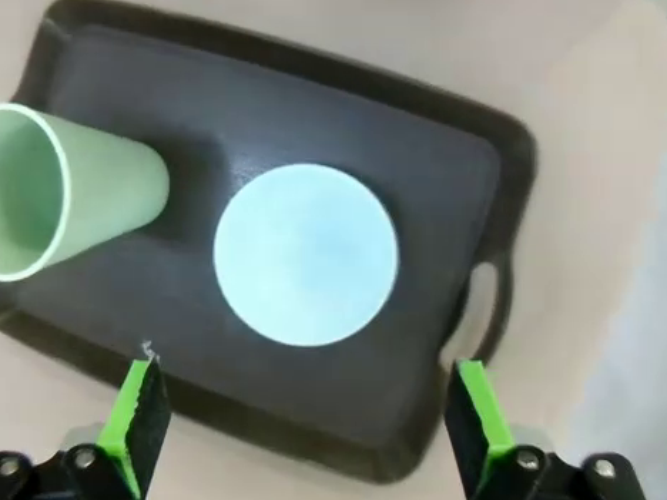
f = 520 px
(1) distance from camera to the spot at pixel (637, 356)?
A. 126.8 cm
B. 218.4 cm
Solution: A.
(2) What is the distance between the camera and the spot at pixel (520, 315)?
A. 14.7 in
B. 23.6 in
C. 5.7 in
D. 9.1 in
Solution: A.
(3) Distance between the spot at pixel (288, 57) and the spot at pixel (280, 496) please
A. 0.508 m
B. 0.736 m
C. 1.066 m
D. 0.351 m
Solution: D.
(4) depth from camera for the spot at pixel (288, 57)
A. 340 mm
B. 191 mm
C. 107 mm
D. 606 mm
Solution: A.
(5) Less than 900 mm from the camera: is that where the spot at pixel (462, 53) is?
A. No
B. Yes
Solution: B.
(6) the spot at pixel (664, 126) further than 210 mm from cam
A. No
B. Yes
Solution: B.
